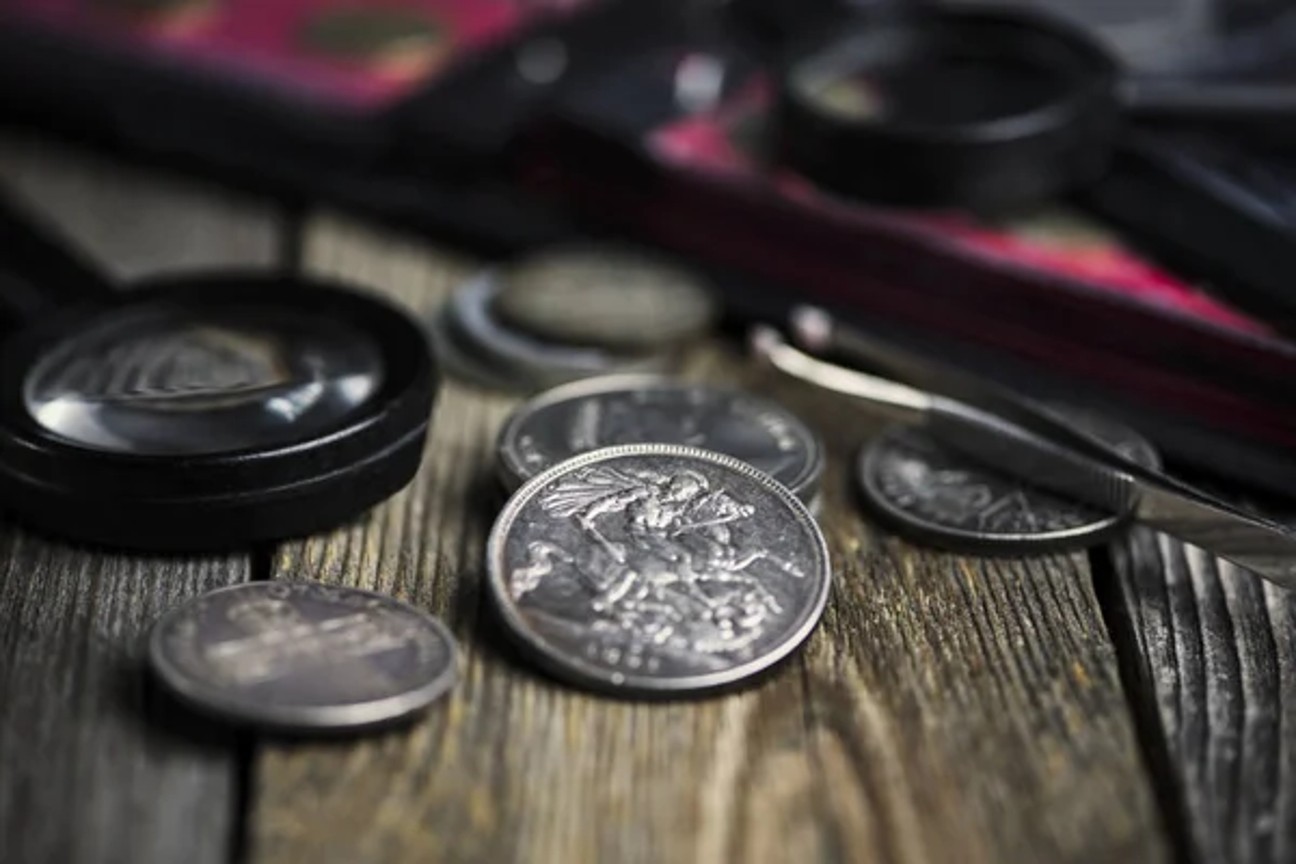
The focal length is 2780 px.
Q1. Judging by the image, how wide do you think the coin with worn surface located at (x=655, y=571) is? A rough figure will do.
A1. 4cm

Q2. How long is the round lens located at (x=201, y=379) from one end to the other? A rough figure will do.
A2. 4cm

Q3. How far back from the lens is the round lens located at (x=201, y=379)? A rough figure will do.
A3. 34cm

